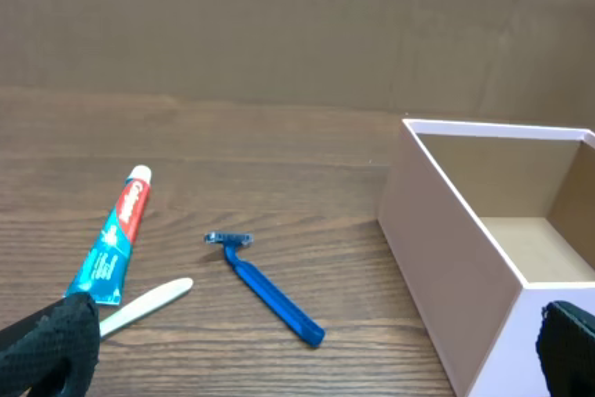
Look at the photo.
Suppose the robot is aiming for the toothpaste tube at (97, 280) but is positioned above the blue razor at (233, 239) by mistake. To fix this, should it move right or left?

Left

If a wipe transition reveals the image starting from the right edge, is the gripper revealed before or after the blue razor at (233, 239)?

Before

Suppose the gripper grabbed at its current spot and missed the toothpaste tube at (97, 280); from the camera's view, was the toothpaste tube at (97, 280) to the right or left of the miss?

Left

